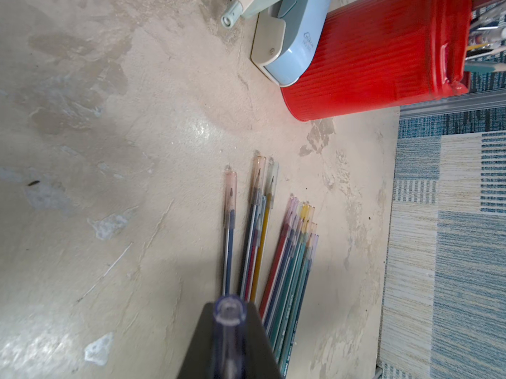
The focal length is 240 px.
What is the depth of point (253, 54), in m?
0.230
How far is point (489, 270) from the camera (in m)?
0.565
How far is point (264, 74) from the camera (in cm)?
24.9
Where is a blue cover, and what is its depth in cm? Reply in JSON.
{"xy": [303, 11], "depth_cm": 20.6}
